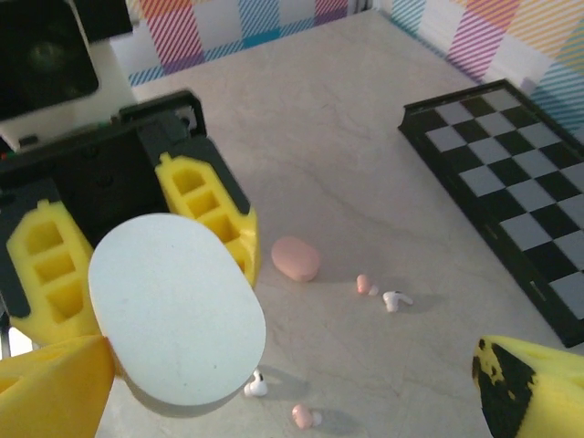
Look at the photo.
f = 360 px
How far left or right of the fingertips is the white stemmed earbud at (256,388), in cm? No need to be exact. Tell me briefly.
Estimate: 3 cm to the left.
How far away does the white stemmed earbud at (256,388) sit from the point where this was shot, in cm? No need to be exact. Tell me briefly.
It's about 34 cm away.
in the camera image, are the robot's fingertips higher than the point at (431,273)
No.
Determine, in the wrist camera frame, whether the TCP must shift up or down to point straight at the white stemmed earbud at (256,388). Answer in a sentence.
Shift down, then it points at the white stemmed earbud at (256,388).
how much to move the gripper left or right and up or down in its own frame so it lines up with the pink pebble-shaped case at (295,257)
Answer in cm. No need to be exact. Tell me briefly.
Go 1 cm to the right and 15 cm down.
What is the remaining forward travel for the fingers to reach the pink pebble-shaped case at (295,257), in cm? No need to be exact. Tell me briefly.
About 28 cm.
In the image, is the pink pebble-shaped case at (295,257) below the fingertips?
No.
